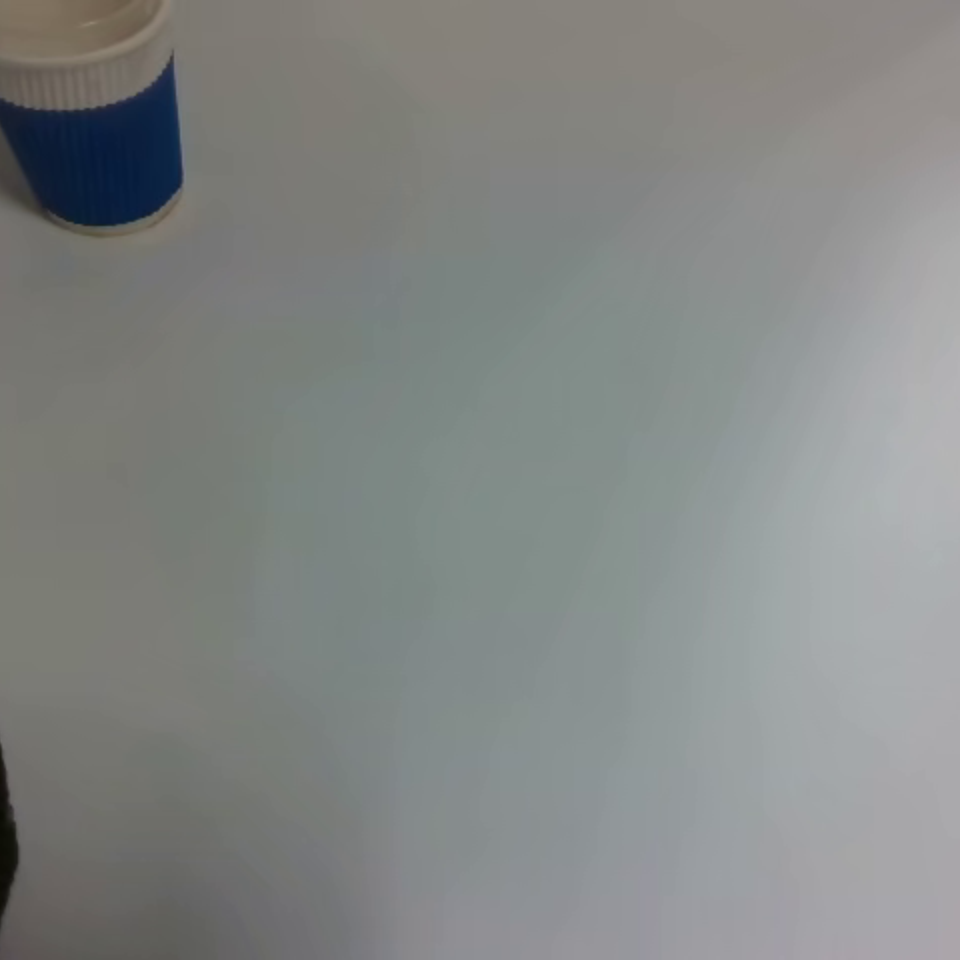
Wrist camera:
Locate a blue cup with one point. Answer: (73, 111)
